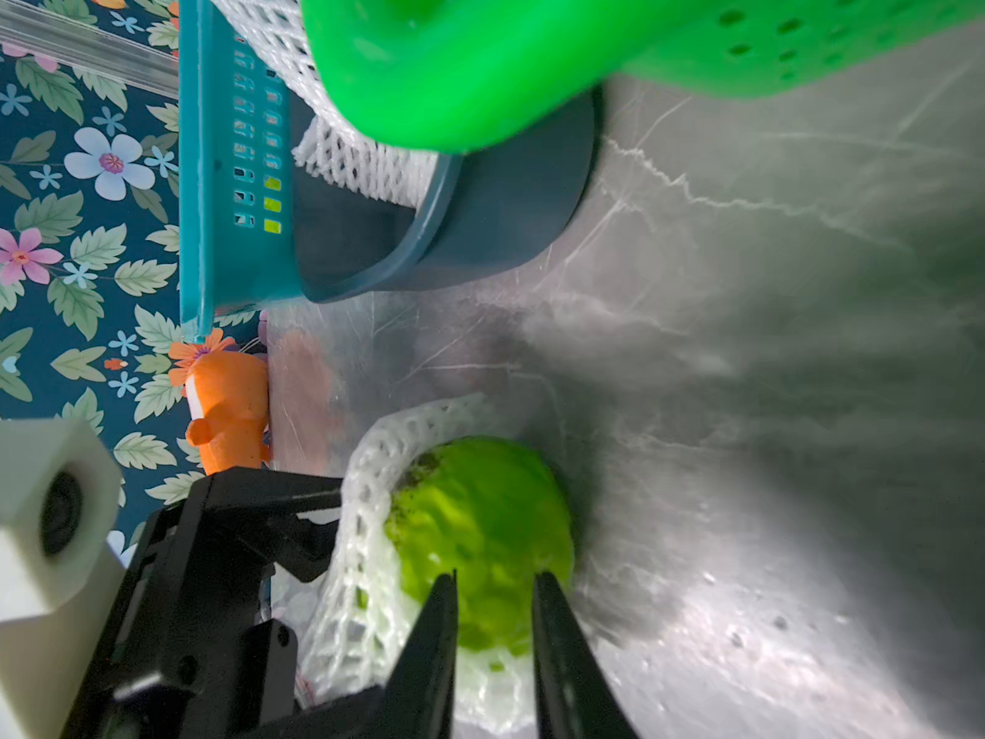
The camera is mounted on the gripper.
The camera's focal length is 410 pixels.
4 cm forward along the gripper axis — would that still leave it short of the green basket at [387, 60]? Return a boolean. False
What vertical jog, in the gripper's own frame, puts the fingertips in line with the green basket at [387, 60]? Up: 9.8 cm.
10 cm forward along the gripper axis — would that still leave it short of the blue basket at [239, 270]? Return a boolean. True
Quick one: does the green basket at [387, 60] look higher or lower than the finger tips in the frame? Higher.
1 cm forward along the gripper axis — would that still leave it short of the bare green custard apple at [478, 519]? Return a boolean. True
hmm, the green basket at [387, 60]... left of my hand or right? Left.
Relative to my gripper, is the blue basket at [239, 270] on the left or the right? Left.
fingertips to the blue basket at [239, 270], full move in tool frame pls Left: 12.2 cm / up: 3.4 cm / forward: 13.7 cm.
